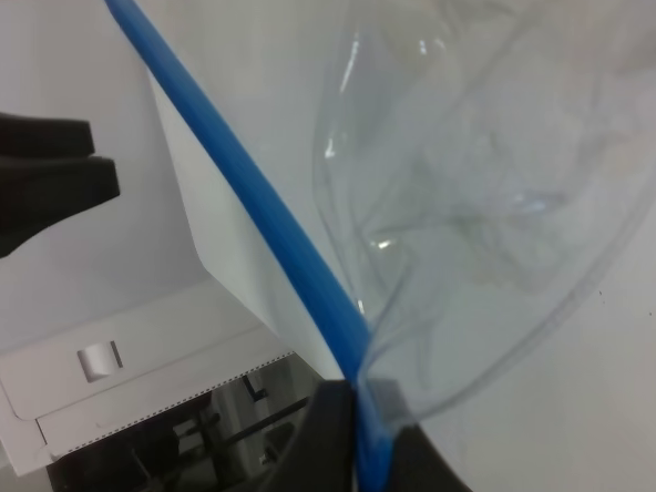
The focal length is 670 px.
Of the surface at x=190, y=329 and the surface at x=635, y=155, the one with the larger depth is the surface at x=190, y=329.
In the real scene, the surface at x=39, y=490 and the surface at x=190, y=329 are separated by 172 cm, point to point.
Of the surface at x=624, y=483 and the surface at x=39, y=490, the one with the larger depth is the surface at x=39, y=490.
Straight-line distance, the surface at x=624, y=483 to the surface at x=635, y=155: 13 cm.
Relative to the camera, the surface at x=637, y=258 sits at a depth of 22 cm.
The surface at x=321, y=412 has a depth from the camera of 10 cm.
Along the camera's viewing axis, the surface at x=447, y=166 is 29 cm out.
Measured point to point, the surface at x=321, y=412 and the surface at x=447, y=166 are 21 cm apart.
